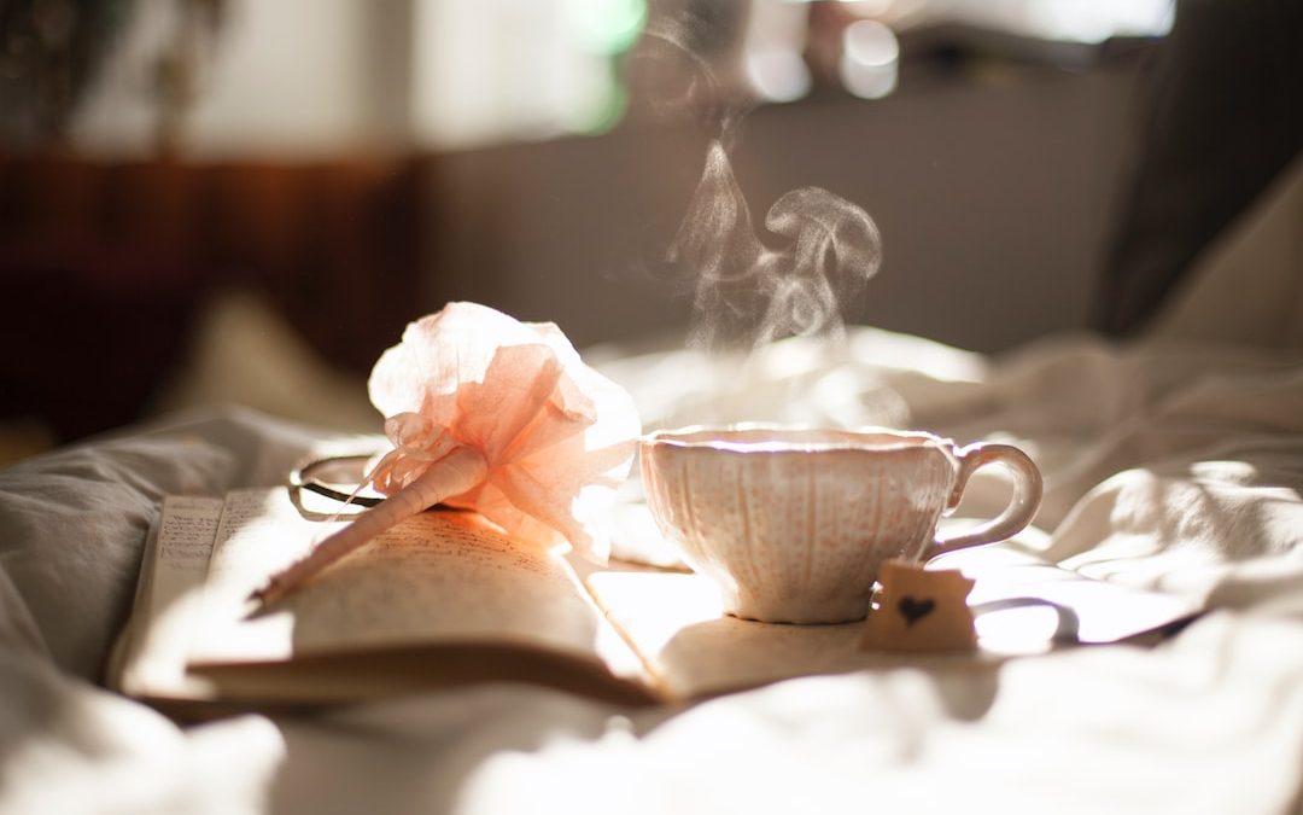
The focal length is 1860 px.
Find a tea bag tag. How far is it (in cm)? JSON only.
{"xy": [921, 610], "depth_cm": 51.0}
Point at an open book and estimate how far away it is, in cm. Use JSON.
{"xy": [501, 613], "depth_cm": 49.8}
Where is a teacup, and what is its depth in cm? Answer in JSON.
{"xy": [817, 511], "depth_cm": 54.3}
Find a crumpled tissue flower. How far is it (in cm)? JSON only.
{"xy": [490, 436], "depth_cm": 60.2}
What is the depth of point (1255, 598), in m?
0.51
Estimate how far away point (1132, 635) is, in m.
0.51
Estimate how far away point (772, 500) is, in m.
0.55
